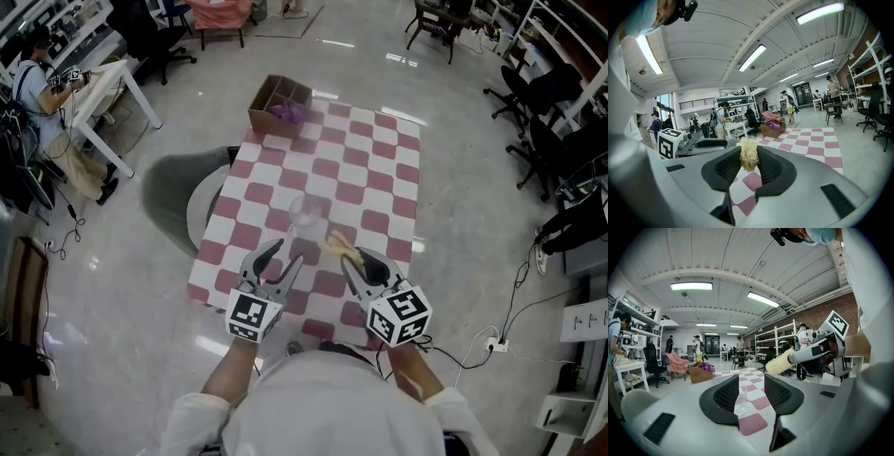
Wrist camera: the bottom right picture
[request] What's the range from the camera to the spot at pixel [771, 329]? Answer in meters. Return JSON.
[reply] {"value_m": 4.152}
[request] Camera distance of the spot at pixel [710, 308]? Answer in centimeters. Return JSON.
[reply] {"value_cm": 269.4}
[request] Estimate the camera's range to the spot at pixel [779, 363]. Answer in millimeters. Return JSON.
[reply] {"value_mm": 153}
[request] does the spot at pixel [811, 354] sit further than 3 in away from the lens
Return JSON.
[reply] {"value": true}
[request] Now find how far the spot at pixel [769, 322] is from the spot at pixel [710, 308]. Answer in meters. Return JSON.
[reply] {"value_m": 3.538}
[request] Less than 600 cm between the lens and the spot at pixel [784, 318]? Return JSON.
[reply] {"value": true}
